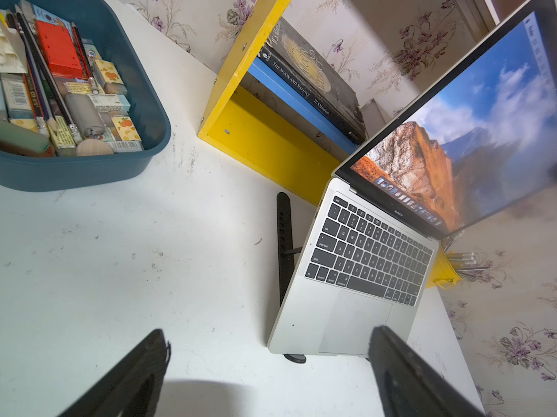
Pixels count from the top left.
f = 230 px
- how do i move the hand so it points straight at the laptop lid at <467, 152>, left/right and up/down
Roughly is fine. Tell me briefly.
- 22 centimetres right and 2 centimetres up, roughly.
- Ignoring left-right and up-down, how far ahead of the fingers along the tool axis is the dark book at <288, 54>? Roughly is fine. Tell me briefly.
- 33 centimetres along the approach axis.
- How far does the TCP still need to travel forward to reach the level of the black stand at <284, 219>? Roughly is fine. Tell me briefly.
- 29 centimetres forward.
- Tell me whether the dark book at <288, 54> is left or right of the end effector. Tell me briefly.
- Easy: right.
- Camera view: the black stand at <284, 219> left or right of the gripper? Tell me briefly.
- My answer: right.
- How far does the arm still need to advance before the fingertips are even with the laptop lid at <467, 152>? Roughly is fine. Tell me briefly.
- Close to 20 centimetres.
